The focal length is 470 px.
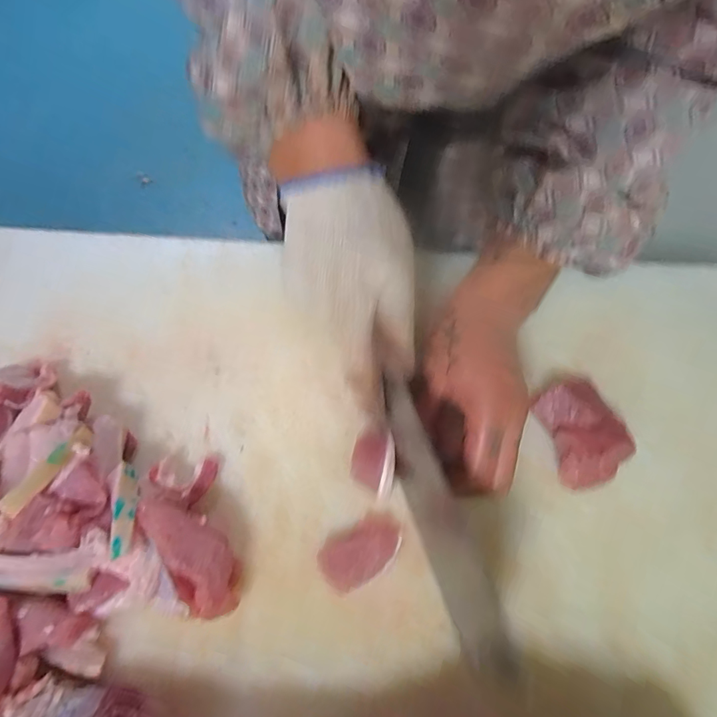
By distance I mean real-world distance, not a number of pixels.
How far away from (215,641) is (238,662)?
1.9 centimetres

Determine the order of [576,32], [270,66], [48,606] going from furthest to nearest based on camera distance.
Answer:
[48,606], [270,66], [576,32]

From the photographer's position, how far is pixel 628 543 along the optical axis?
0.347m

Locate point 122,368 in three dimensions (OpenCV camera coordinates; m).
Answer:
(-0.200, 0.008, 0.395)

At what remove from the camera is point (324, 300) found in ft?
0.973

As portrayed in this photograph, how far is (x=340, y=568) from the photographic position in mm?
311

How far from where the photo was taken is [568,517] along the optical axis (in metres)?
0.350

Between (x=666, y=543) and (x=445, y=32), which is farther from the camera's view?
(x=666, y=543)

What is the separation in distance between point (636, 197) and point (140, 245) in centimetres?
43.4

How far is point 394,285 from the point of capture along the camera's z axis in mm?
290

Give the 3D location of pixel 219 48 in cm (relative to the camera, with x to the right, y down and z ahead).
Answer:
(-7.9, -17.5, 26.0)

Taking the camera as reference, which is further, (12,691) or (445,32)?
(12,691)

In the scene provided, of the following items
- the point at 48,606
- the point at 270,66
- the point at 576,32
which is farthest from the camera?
the point at 48,606

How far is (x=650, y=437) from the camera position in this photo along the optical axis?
0.385 metres

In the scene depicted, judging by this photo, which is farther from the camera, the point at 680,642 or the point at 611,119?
the point at 680,642

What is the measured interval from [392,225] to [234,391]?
19.0 centimetres

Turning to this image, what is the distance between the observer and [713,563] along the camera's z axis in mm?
348

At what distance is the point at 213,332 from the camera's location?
420mm

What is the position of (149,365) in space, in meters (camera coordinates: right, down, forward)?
(-0.177, 0.006, 0.396)

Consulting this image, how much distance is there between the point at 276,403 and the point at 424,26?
27.3cm

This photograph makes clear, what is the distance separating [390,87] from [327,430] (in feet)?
0.803

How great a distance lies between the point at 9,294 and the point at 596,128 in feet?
1.650

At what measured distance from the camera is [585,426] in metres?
0.354
